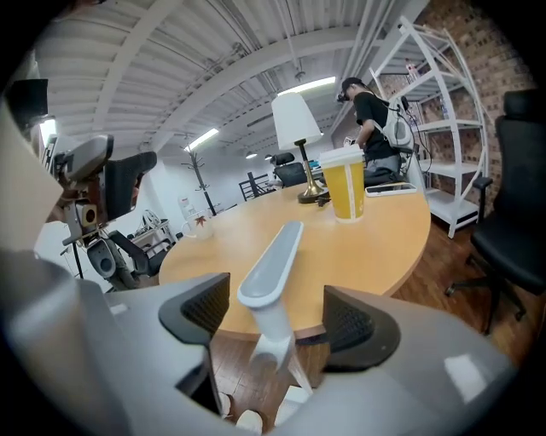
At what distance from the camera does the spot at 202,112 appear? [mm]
2452 millimetres

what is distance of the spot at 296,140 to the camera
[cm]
35.3 centimetres

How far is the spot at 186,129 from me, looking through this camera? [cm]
280.0 centimetres

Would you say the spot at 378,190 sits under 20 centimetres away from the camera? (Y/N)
N

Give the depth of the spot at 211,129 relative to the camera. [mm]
2548 millimetres

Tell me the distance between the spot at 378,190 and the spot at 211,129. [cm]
344.8 centimetres

